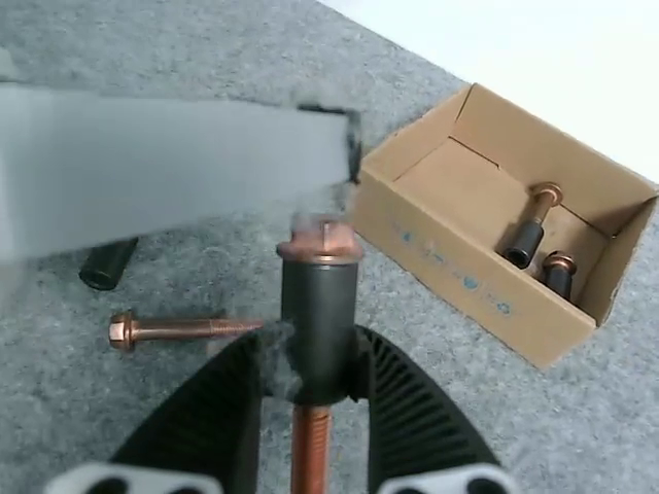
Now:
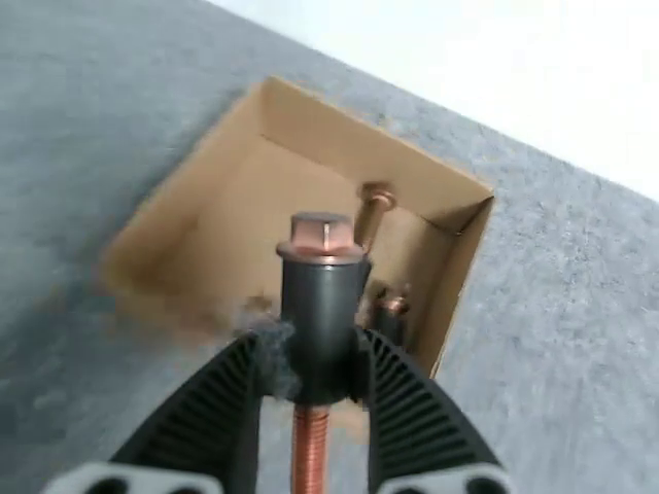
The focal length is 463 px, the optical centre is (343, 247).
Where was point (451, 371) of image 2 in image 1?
[612, 332]
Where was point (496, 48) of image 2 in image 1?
[651, 104]
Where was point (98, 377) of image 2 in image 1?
hidden
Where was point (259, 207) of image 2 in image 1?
[447, 181]
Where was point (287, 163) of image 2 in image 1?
[468, 158]
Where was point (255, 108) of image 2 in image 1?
[454, 110]
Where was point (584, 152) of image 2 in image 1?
out of view
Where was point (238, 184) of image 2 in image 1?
[430, 163]
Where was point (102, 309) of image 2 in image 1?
hidden
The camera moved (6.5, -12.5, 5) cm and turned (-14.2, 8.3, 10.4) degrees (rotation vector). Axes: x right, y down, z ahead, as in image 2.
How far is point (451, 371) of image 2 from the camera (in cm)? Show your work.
Same point in image 1: (612, 332)
Lens distortion: small
With the camera's turn undone = (612, 332) rotated by (14.2, -8.3, -10.4) degrees = (528, 174)
Shift in y = 174 − 371 = -197 px
Pixels from centre = 174 − 247 = -73 px
Depth = (focal length × move down − pixels from centre × move ahead) ÷ shift = (463 × (-12.5) − (-73) × 5) ÷ (-197) = (-5787.5 − (-365)) ÷ (-197) = -5422.5 ÷ (-197) = 27.5 cm
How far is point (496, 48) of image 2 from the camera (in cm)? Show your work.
Same point in image 1: (651, 104)
Lens distortion: small
With the camera's turn undone = (651, 104) rotated by (14.2, -8.3, -10.4) degrees = (552, -69)
Shift in y = -69 − 48 = -117 px
Pixels from centre = -69 − 247 = -316 px
Depth = (focal length × move down − pixels from centre × move ahead) ÷ shift = (463 × (-12.5) − (-316) × 5) ÷ (-117) = (-5787.5 − (-1580)) ÷ (-117) = -4207.5 ÷ (-117) = 36.0 cm
